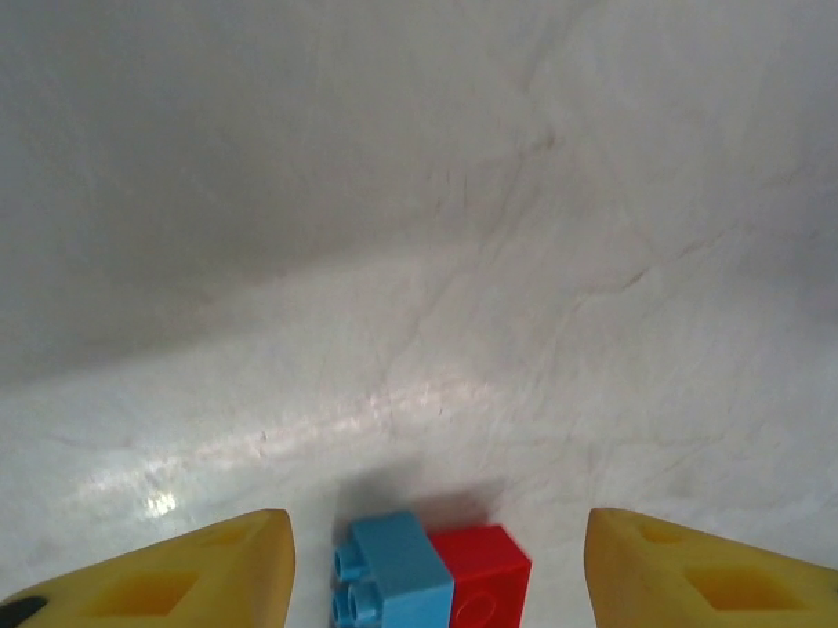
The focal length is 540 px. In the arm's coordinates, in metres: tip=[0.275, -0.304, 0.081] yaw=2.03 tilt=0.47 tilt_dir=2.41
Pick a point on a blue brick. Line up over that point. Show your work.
Blue brick: pixel (391, 606)
Spot straight below the gripper: (339, 408)
Gap right in the picture ~ 0.001 m
Gap up in the picture ~ -0.041 m
Picture right, in the arm's axes = (cos(yaw), sin(yaw)) = (cos(2.03), sin(2.03)) = (-0.443, 0.896)
Picture up, in the arm's axes = (-sin(yaw), cos(yaw)) = (-0.896, -0.443)
Move = gap right * picture right + gap up * picture up = 0.001 * (-0.443, 0.896) + (-0.041) * (-0.896, -0.443) = (0.036, 0.019) m
Goal = tip + move = (0.275, -0.304) + (0.036, 0.019) = (0.311, -0.285) m
Distance to move = sqrt(0.036**2 + 0.019**2) = 0.041 m
Lined up to begin with (within 0.02 m)? 0.041 >= 0.02, so no
